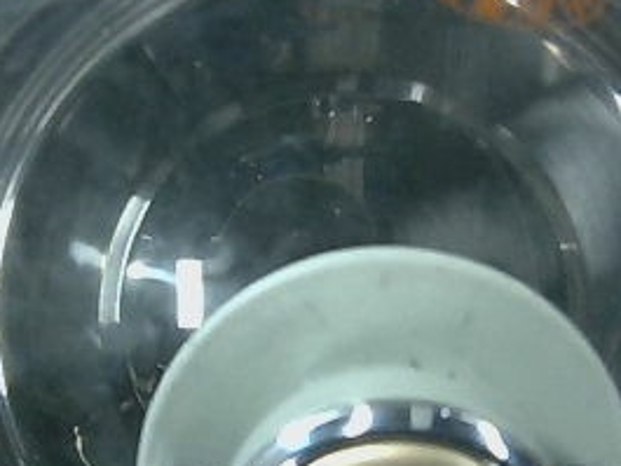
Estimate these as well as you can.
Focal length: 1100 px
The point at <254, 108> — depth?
26.2cm.
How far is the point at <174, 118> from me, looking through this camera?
26.1cm.
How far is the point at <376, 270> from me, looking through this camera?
16.0cm.
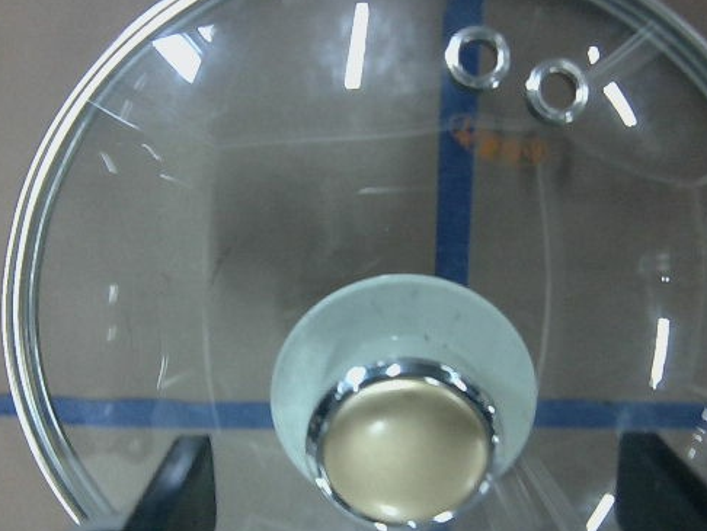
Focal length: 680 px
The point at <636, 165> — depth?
19.0cm.
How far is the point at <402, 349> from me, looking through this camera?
15.4cm.
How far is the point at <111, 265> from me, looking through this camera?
20.2cm.
